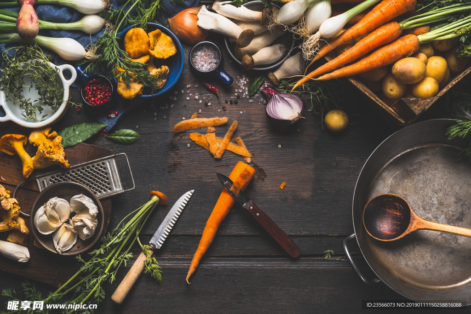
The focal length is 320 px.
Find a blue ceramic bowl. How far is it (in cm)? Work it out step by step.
Position in the image: (169, 61)
Endpoints: (148, 23), (173, 84)
Span in the image = √((173 − 148)² + (84 − 23)²) = 66 px
Actual span ≈ 9.6 cm
Depth = focal length × actual span ÷ span in the image = 320 × 9.6 ÷ 66 = 46.5 cm
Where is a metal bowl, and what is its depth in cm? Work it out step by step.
Position in the image: (66, 195)
Endpoints: (54, 184), (80, 253)
Span in the image = √((80 − 54)² + (253 − 184)²) = 74 px
Actual span ≈ 9.9 cm
Depth = focal length × actual span ÷ span in the image = 320 × 9.9 ÷ 74 = 42.8 cm
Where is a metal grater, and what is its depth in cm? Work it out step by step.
Position in the image: (91, 177)
Endpoints: (35, 178), (131, 175)
Span in the image = √((131 − 35)² + (178 − 175)²) = 96 px
Actual span ≈ 13.7 cm
Depth = focal length × actual span ÷ span in the image = 320 × 13.7 ÷ 96 = 45.7 cm
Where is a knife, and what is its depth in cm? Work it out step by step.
Position in the image: (154, 245)
Endpoints: (115, 301), (192, 190)
Span in the image = √((192 − 115)² + (301 − 190)²) = 135 px
Actual span ≈ 19.3 cm
Depth = focal length × actual span ÷ span in the image = 320 × 19.3 ÷ 135 = 45.7 cm
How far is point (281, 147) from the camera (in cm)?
47.1
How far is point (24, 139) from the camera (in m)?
0.45
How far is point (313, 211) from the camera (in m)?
0.46
